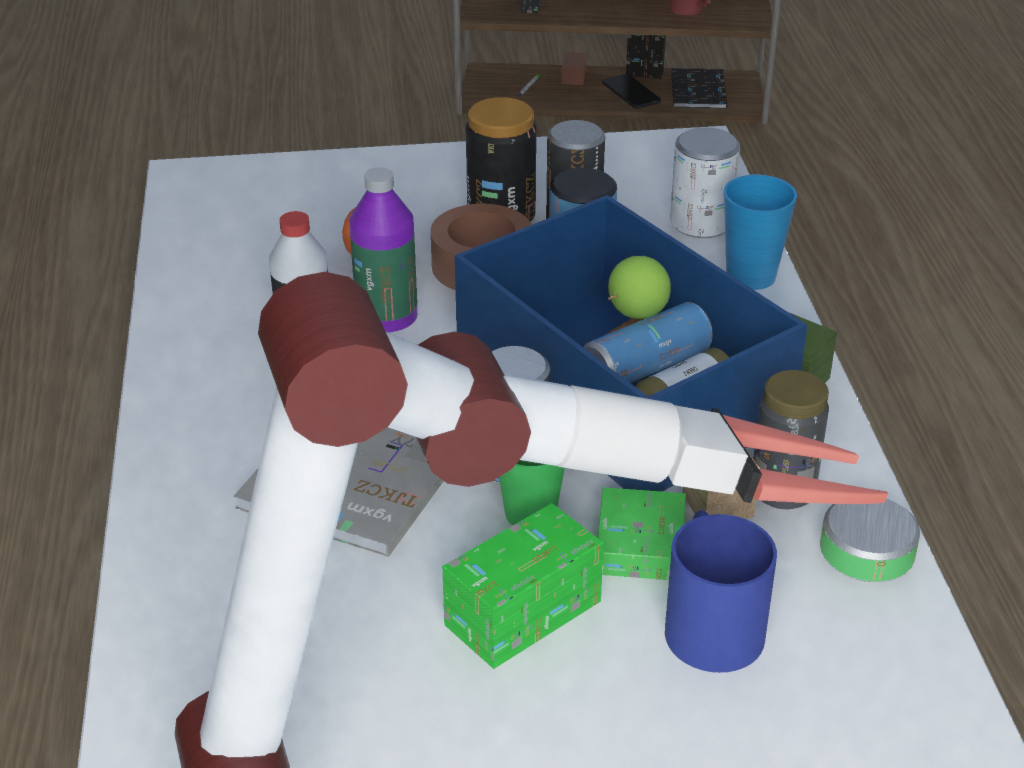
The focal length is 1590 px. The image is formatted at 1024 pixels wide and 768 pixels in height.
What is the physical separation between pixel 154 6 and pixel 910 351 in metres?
2.188

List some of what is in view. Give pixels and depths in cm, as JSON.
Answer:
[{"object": "can", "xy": [654, 342], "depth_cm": 154.8}]

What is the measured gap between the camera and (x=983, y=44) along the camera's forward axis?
3836 mm

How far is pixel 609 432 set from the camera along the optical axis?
1038mm

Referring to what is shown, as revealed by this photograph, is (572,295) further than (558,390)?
Yes

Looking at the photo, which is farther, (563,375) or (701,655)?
(563,375)

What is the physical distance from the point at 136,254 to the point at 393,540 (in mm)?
1820

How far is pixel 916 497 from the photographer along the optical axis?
252.8 centimetres

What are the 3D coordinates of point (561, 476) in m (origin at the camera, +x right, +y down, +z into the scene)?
(0.045, 0.083, 1.431)

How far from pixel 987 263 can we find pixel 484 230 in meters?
1.567

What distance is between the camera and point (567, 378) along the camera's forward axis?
151.3 centimetres

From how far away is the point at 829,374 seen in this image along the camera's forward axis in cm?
163.5

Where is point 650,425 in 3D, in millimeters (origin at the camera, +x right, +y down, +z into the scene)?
(92, 27, 1049)

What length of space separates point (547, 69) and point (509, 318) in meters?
2.236

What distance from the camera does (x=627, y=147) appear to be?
6.654 ft

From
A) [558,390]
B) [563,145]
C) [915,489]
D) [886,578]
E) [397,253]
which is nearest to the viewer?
[558,390]

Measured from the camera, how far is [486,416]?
998mm

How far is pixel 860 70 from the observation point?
3.726 meters
